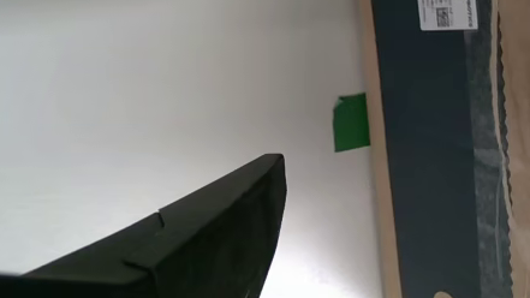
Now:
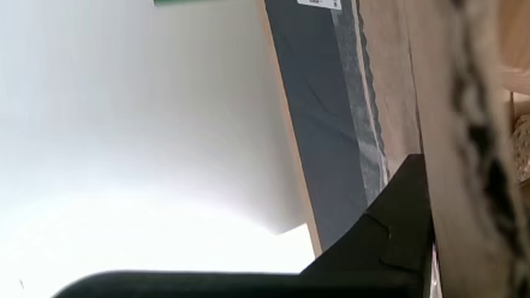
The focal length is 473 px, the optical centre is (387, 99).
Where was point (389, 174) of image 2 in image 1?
[510, 172]
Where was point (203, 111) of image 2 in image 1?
[307, 131]
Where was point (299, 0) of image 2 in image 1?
[424, 27]
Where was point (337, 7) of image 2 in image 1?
[472, 27]
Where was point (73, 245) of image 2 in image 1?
hidden
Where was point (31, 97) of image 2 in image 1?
[172, 103]
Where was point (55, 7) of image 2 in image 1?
[204, 26]
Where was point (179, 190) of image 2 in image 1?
hidden
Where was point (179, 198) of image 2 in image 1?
hidden
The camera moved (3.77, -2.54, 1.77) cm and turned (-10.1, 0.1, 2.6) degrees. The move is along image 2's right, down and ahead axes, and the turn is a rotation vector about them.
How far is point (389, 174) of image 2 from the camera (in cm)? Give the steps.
In image 1: (510, 172)
Lens distortion: small
With the camera's turn undone = (510, 172) rotated by (10.1, -0.1, -2.6) degrees = (509, 83)
Disparity in x = 509 − 389 = 120 px
Pixels from centre = 509 − 387 = 122 px
Depth = (focal length × move right − pixels from centre × move ahead) / disparity = (473 × 3.77 − 122 × 1.77) / 120 = (1783.21 − 215.94) / 120 = 1567.27 / 120 = 13.1 cm
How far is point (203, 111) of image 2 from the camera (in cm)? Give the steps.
In image 1: (307, 131)
Lens distortion: small
With the camera's turn undone = (307, 131) rotated by (10.1, -0.1, -2.6) degrees = (306, 51)
Disparity in x = 306 − 203 = 103 px
Pixels from centre = 306 − 387 = -81 px
Depth = (focal length × move right − pixels from centre × move ahead) / disparity = (473 × 3.77 − (-81) × 1.77) / 103 = (1783.21 − (-143.37)) / 103 = 1926.58 / 103 = 18.7 cm
